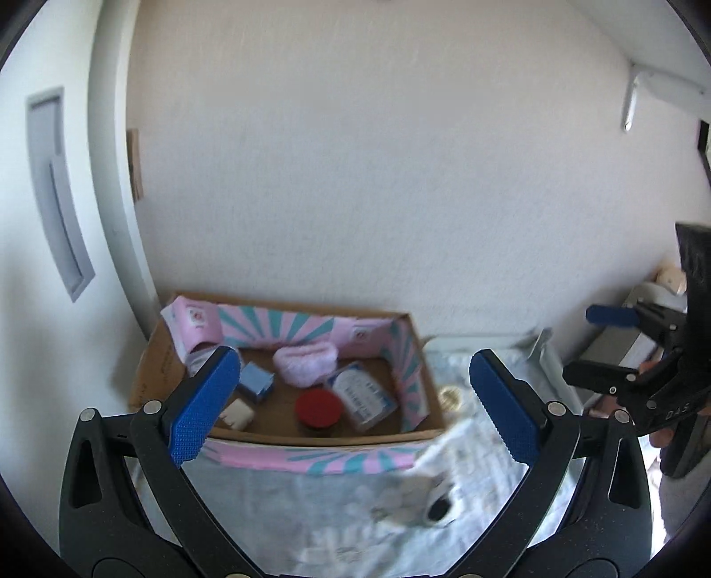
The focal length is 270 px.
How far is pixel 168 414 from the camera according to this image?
0.203ft

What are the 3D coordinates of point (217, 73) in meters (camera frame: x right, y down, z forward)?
(-0.129, -0.201, 0.172)

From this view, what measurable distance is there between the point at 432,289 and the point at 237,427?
31.5cm

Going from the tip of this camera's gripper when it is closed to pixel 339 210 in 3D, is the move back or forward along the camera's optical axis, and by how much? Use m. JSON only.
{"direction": "forward", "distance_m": 0.148}

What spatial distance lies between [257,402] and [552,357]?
557 mm

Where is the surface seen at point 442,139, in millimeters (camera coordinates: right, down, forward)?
(90, -152, 242)

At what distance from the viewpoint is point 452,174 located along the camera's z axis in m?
0.27

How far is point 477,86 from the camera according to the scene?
20.3 centimetres

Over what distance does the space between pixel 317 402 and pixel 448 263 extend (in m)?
0.24

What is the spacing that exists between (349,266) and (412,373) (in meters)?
0.16

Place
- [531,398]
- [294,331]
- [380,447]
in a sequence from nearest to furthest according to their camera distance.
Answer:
[531,398] < [380,447] < [294,331]

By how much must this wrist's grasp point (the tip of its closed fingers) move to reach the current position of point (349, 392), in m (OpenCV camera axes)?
(-0.008, 0.104, 0.214)

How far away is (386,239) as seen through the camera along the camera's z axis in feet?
1.01

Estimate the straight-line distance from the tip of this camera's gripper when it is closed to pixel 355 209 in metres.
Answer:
0.19

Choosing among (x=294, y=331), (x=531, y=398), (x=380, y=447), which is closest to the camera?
(x=531, y=398)

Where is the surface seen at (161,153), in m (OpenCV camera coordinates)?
(-0.203, -0.140, 0.207)

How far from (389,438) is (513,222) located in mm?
309

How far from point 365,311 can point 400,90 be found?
0.27 meters

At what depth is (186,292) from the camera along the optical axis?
0.31 meters

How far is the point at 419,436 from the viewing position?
10.01 inches

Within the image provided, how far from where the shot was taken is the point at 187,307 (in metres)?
0.30

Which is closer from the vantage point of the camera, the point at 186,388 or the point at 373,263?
the point at 186,388

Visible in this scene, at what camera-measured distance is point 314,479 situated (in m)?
0.28

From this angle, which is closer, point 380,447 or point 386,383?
point 380,447

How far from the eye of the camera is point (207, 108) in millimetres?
193

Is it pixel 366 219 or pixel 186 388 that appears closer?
pixel 186 388

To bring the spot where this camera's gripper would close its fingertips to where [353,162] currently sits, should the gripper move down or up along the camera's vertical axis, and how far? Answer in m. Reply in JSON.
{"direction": "up", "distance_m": 0.157}
